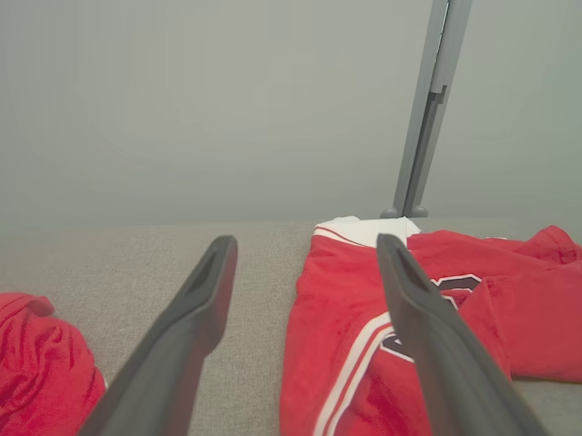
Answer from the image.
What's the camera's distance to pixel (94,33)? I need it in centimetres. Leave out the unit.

54.3

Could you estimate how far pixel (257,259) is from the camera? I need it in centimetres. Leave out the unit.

35.7

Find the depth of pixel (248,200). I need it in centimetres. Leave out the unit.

71.1

